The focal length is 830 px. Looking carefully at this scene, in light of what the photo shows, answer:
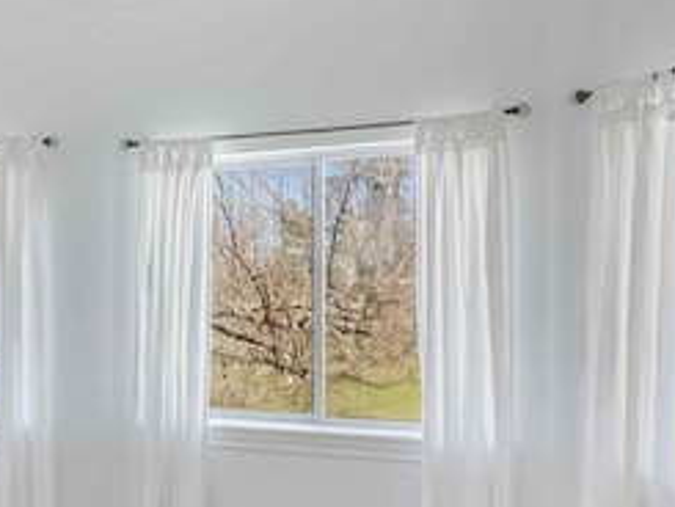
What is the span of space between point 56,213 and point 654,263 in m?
2.32

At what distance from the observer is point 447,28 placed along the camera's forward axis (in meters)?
3.52

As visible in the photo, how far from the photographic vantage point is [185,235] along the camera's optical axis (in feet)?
11.8

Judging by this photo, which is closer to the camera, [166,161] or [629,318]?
[629,318]

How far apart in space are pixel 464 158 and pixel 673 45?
0.76 m

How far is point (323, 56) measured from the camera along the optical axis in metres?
3.63

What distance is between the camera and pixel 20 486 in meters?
3.38

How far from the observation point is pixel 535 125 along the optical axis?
342cm

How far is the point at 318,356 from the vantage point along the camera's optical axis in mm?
3709

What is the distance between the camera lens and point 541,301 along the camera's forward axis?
11.1 ft

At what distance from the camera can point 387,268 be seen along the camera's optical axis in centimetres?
369

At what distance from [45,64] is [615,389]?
2.61m

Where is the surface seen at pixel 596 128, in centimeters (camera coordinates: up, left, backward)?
(42, -83, -313)

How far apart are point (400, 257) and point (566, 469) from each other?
1.02m

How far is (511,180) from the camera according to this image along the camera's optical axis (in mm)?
3396

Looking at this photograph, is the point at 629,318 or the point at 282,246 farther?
the point at 282,246

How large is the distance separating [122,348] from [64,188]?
2.57ft

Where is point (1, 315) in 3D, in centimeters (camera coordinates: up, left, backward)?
(-27, 144, -338)

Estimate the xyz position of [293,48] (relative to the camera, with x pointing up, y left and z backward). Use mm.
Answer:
(877, 210, -3648)

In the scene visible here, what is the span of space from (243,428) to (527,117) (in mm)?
1693

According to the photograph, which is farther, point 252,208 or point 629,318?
point 252,208
